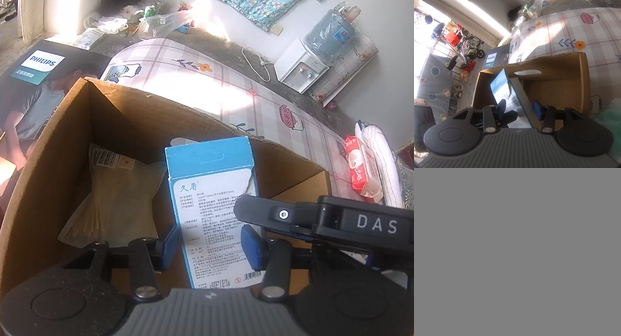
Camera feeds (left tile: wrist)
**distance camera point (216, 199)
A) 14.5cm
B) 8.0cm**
A

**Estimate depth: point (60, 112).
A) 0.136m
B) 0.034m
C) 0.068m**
A

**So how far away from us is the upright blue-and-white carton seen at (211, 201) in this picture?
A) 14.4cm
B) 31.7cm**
A

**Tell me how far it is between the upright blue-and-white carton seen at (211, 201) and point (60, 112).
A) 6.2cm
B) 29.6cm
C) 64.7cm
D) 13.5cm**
D

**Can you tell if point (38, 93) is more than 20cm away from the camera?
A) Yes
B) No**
A

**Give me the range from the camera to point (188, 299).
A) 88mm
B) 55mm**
B

